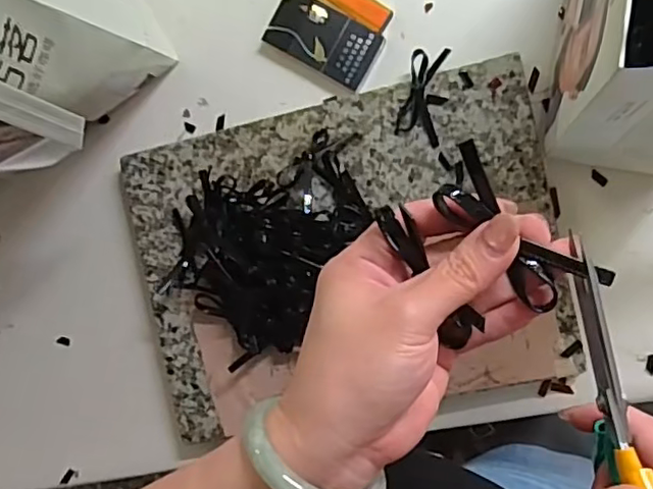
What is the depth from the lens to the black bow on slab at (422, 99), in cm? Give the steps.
Edges: (449, 48), (432, 147)
Physical size parallel to the image plane: about 8.7 cm
Size in pixels = sqrt((449 - 432)^2 + (147 - 48)^2) = 100 px
Focal length: about 630 px
Depth = focal length * physical size / size in pixels = 630 * 8.7 / 100 = 54.8 cm
